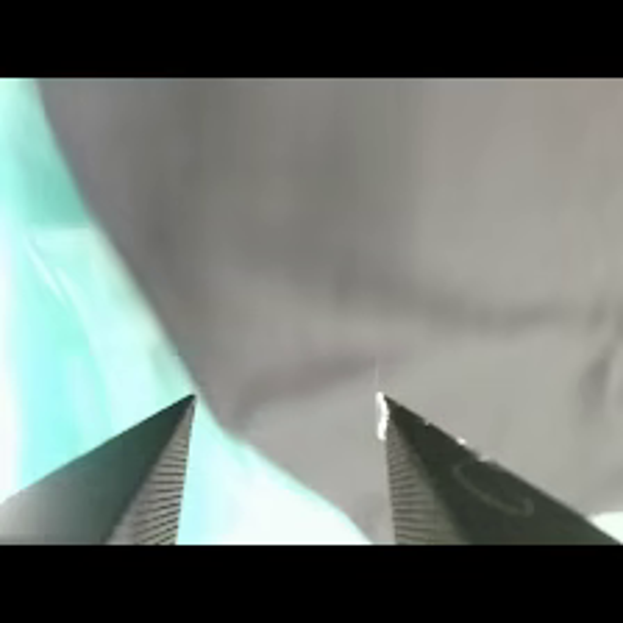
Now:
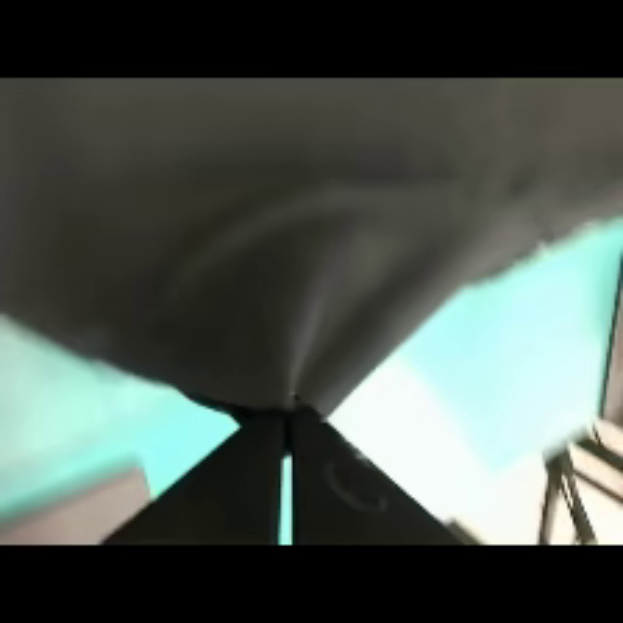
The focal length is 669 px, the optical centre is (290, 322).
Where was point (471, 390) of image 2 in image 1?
out of view
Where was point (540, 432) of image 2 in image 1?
out of view
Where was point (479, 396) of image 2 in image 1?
out of view
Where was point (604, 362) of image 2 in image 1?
out of view
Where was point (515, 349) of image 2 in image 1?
out of view
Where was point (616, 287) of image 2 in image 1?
out of view
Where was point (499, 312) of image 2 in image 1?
out of view
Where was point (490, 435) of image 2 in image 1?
out of view
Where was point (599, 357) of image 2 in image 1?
out of view
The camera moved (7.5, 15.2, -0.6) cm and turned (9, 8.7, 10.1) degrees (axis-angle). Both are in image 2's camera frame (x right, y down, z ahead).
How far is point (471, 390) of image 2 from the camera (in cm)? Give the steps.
Match in image 1: out of view, so can't triangulate
Depth by eye ≈ 47.8 cm
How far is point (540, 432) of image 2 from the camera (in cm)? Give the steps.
Match in image 1: out of view, so can't triangulate
Depth by eye ≈ 54.0 cm
